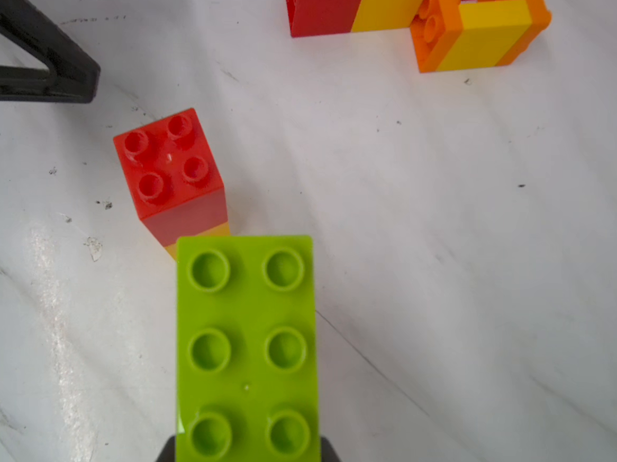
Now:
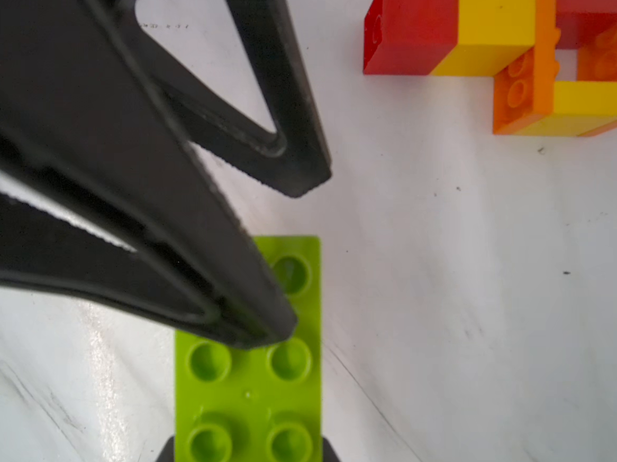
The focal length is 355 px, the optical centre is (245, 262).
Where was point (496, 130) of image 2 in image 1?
[422, 68]
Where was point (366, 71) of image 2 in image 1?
[293, 34]
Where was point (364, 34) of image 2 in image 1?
[286, 4]
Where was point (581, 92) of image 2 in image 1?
[484, 9]
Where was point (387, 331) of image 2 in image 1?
[355, 267]
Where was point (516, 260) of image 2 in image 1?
[469, 180]
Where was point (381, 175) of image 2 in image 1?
[322, 120]
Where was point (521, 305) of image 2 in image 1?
[485, 223]
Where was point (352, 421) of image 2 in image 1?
[334, 371]
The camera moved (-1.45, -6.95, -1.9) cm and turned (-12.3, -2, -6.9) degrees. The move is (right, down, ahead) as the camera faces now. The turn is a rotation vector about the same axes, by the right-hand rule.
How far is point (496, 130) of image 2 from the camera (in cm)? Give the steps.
Match in image 1: (422, 68)
Lens distortion: small, but non-square pixels can throw off triangulation
Depth ≈ 20.6 cm
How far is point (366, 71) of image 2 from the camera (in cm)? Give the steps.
Match in image 1: (293, 34)
Lens distortion: small, but non-square pixels can throw off triangulation
Depth ≈ 20.9 cm
